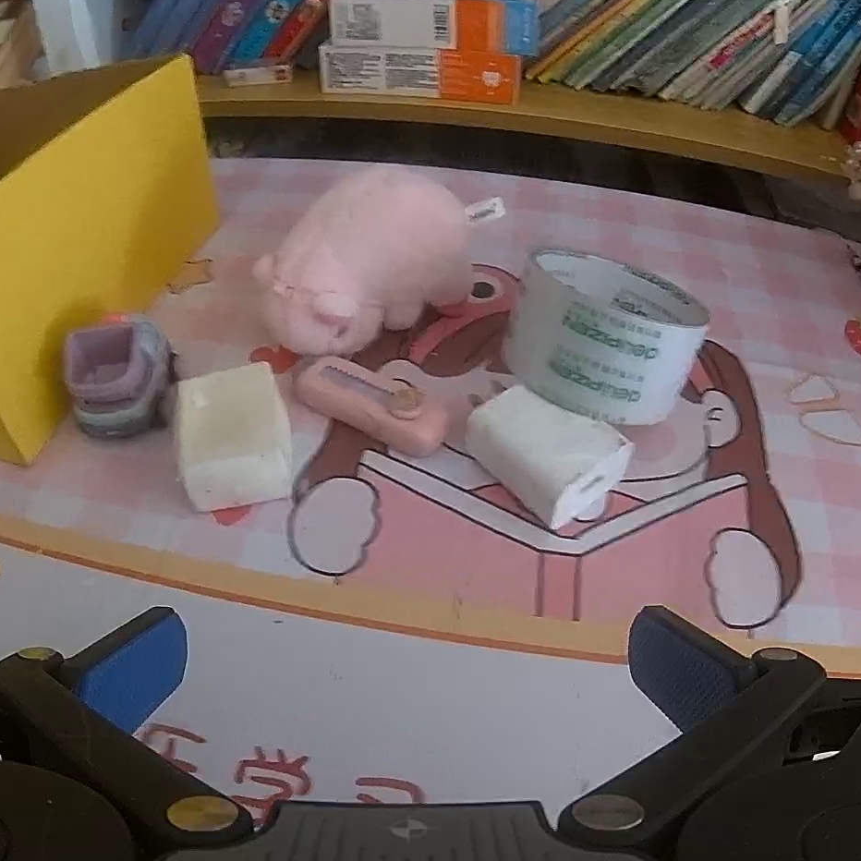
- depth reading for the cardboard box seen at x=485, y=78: 430 millimeters
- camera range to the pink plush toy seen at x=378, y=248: 287 millimeters
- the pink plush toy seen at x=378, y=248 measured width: 72 millimeters
